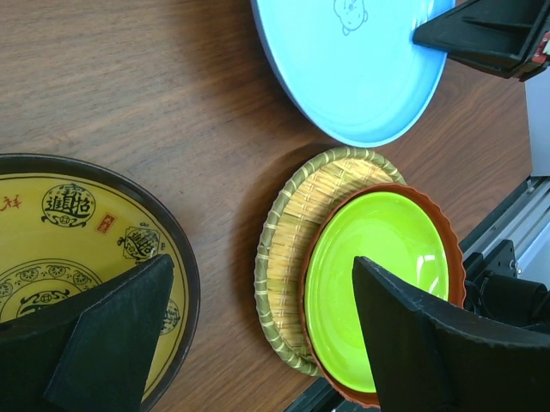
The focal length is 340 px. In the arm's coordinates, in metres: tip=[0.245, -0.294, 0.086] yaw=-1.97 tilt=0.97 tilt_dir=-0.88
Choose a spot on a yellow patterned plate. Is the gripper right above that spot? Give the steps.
Yellow patterned plate: at (79, 225)
Spot straight below the gripper: (199, 245)
Gap right in the image ~ -0.065 m
Gap up in the image ~ 0.015 m
Image right, in the arm's axes = (cos(yaw), sin(yaw)) = (cos(-1.97), sin(-1.97)) = (-0.389, -0.921)
Image up, in the arm's axes = (-sin(yaw), cos(yaw)) = (0.921, -0.389)
Move = gap right * image right + gap up * image up = -0.065 * (-0.389, -0.921) + 0.015 * (0.921, -0.389) = (0.039, 0.054) m
New position = tip + move = (0.245, -0.294) + (0.039, 0.054) = (0.284, -0.240) m
Length of the move = sqrt(0.039**2 + 0.054**2) = 0.067 m
Lined up (within 0.02 m)? 0.067 >= 0.02, so no
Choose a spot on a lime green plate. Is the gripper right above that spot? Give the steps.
Lime green plate: at (382, 227)
Spot straight below the gripper: (199, 245)
Gap right in the image ~ 0.145 m
Gap up in the image ~ 0.007 m
Image right, in the arm's axes = (cos(yaw), sin(yaw)) = (cos(-1.97), sin(-1.97)) = (-0.389, -0.921)
Image up, in the arm's axes = (-sin(yaw), cos(yaw)) = (0.921, -0.389)
Move = gap right * image right + gap up * image up = 0.145 * (-0.389, -0.921) + 0.007 * (0.921, -0.389) = (-0.050, -0.136) m
New position = tip + move = (0.245, -0.294) + (-0.050, -0.136) = (0.195, -0.430) m
Length of the move = sqrt((-0.050)**2 + (-0.136)**2) = 0.145 m
Lined up (within 0.02 m)? 0.145 >= 0.02, so no
